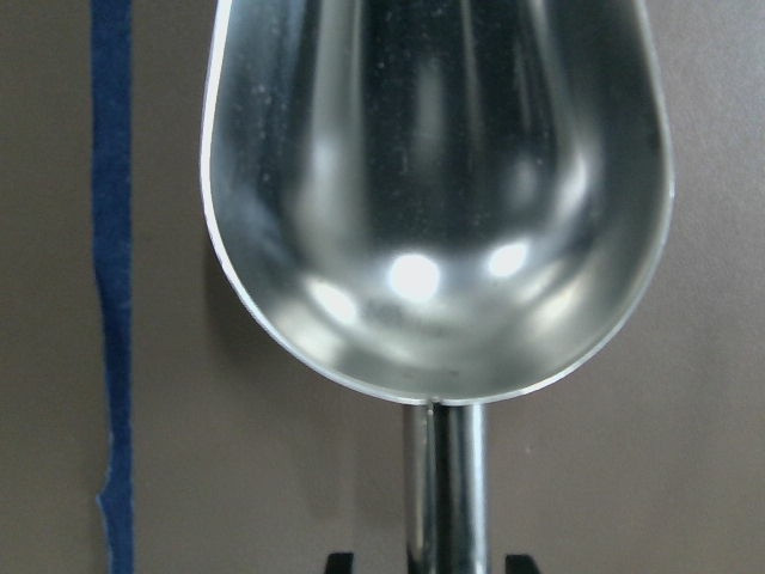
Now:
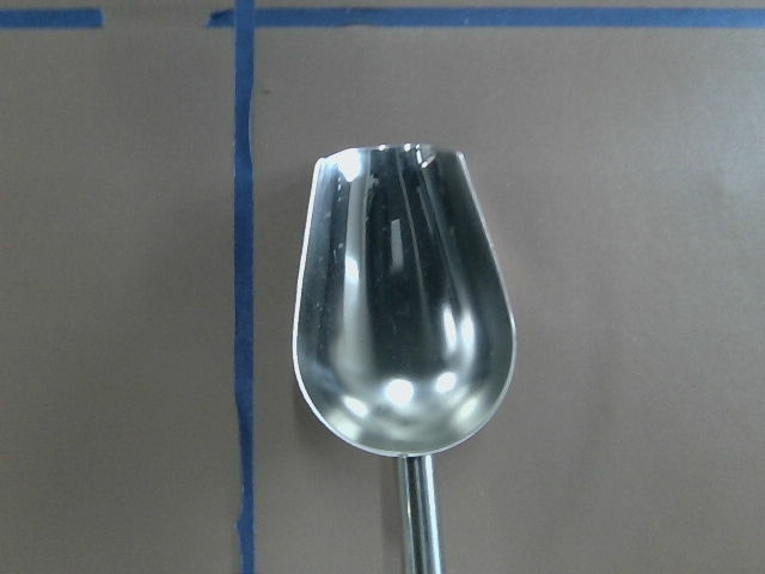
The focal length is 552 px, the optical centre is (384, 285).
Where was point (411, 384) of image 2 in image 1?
[439, 262]
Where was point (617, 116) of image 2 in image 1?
out of view
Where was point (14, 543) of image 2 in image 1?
out of view
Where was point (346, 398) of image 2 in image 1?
[311, 282]
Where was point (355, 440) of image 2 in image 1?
[329, 365]
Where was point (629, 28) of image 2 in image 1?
out of view
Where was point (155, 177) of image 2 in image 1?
out of view
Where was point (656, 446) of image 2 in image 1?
out of view
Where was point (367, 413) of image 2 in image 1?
[351, 312]
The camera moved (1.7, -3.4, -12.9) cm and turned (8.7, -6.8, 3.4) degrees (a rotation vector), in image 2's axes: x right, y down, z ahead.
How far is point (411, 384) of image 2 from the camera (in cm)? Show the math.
In image 1: (439, 262)
Lens distortion: small
Corrected for the turn = (439, 262) rotated by (-8.7, 6.8, -3.4) degrees = (508, 341)
Disparity in x = 508 - 411 = 97 px
Pixels from centre = 508 - 384 = 124 px
Depth = (focal length × move right - pixels from centre × move ahead) / disparity = (552 × 1.7 - 124 × (-12.9)) / 97 = (938.4 - (-1599.6)) / 97 = 2538 / 97 = 26.2 cm
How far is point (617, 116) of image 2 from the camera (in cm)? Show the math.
In image 1: out of view, so can't triangulate
Depth by eye ≈ 28.8 cm
